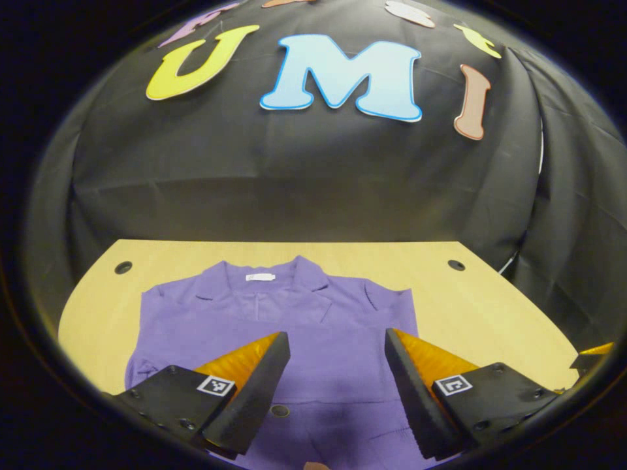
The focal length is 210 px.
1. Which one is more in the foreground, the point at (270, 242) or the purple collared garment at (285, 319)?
the purple collared garment at (285, 319)
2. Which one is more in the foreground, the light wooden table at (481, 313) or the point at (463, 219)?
the light wooden table at (481, 313)
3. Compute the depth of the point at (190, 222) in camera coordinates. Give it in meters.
0.520 meters
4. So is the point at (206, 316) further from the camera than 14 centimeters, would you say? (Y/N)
Y
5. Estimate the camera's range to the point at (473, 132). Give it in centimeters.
39.3 centimeters
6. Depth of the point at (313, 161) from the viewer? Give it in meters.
0.450 meters
